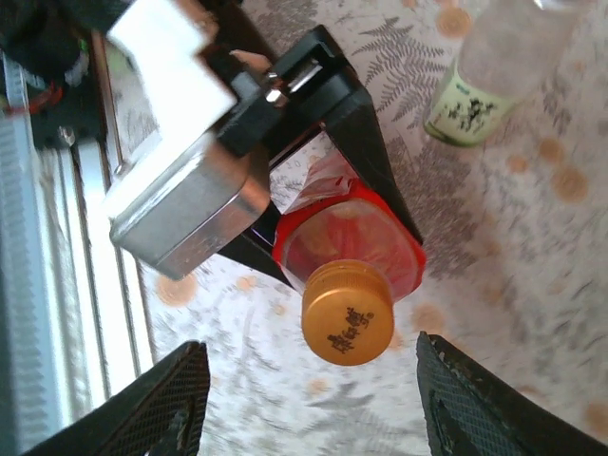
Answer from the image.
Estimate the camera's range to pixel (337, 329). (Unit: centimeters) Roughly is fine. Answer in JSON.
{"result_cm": 11}
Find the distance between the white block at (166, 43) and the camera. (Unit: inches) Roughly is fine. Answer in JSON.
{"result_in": 3}
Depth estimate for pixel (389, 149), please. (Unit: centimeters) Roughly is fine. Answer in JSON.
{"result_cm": 38}
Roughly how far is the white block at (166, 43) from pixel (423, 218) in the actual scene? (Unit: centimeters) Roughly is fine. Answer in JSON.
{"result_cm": 32}
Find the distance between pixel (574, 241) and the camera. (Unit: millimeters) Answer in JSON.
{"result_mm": 361}
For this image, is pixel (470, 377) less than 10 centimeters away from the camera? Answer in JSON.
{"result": true}
